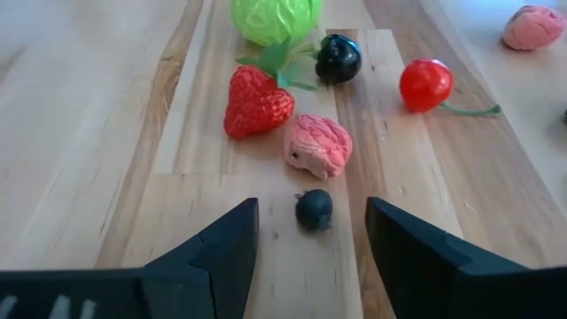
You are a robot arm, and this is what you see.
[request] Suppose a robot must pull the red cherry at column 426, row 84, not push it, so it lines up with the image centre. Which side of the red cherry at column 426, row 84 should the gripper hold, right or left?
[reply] left
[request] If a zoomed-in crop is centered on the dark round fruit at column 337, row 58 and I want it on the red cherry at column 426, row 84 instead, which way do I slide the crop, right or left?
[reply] right
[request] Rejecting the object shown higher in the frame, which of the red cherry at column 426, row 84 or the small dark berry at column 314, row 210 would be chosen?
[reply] the small dark berry
